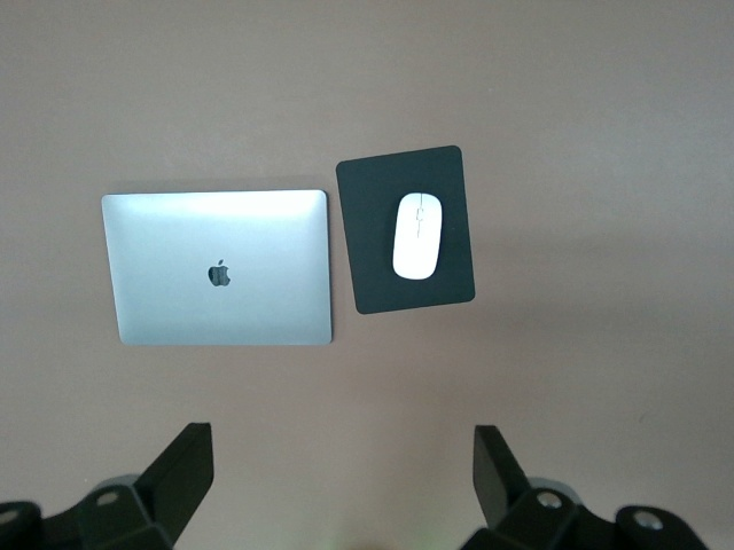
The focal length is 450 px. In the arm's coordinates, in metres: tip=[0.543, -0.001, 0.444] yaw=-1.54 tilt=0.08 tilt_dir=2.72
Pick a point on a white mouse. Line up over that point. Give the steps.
White mouse: at (419, 211)
Spot straight below the gripper: (374, 273)
Error right in the picture ≈ 0.059 m
Error up in the picture ≈ 0.082 m
Picture right, in the arm's axes = (cos(yaw), sin(yaw)) = (cos(-1.54), sin(-1.54)) = (0.031, -1.000)
Picture up, in the arm's axes = (-sin(yaw), cos(yaw)) = (1.000, 0.031)
Move = error right · picture right + error up · picture up = 0.059 · (0.031, -1.000) + 0.082 · (1.000, 0.031) = (0.084, -0.056) m
Target = tip + move = (0.543, -0.001) + (0.084, -0.056) = (0.627, -0.057) m
Length of the move = √(0.084² + (-0.056)²) = 0.101 m
Lined up already (within 0.02 m)? 0.101 ≥ 0.02, so no
